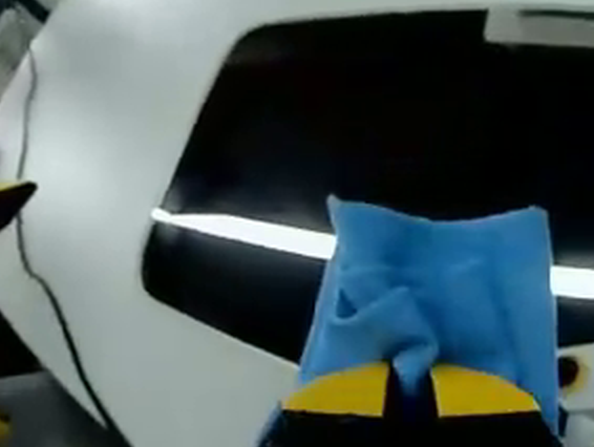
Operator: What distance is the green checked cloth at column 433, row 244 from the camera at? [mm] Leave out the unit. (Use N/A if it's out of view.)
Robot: N/A
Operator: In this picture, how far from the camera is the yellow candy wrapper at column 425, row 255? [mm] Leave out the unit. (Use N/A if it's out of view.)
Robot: N/A
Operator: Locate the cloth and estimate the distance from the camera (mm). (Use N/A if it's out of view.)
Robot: column 441, row 280, 115 millimeters
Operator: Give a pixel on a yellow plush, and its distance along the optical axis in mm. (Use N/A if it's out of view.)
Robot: N/A
